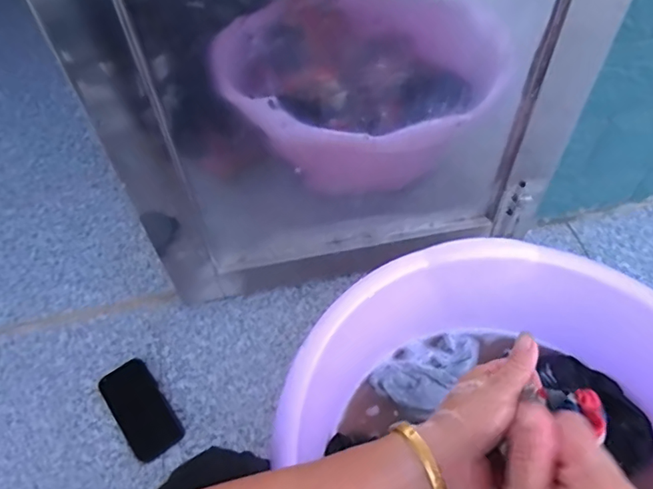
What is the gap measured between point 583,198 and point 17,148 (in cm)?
114.0

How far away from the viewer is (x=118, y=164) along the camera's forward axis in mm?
1067

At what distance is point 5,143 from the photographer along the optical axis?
3.664ft

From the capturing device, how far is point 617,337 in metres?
0.731

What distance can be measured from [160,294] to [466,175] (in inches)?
21.83

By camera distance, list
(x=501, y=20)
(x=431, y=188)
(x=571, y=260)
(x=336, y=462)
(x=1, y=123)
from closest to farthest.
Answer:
(x=336, y=462), (x=501, y=20), (x=571, y=260), (x=431, y=188), (x=1, y=123)

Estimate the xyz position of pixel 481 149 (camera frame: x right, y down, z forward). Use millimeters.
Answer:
(236, -145, 807)

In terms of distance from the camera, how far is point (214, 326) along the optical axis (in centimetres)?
88.4

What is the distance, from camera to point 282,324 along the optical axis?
89.1cm

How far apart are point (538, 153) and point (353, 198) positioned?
0.275m

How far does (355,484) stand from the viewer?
32.2 cm

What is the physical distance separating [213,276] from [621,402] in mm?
622

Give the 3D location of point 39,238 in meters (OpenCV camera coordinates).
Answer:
(-0.540, -0.011, 0.976)

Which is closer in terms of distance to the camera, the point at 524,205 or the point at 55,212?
the point at 524,205

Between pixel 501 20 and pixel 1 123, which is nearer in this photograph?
pixel 501 20

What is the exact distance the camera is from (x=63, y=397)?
2.684 feet

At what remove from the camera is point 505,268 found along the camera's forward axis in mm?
724

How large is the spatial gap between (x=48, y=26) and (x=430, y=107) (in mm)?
847

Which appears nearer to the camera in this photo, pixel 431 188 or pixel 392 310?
pixel 392 310

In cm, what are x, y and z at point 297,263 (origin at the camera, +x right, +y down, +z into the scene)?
(-4.8, 3.2, 87.7)

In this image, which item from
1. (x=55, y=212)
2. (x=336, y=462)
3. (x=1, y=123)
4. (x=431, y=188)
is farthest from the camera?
(x=1, y=123)

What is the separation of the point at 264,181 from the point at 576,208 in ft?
1.964

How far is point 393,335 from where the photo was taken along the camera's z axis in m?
0.781
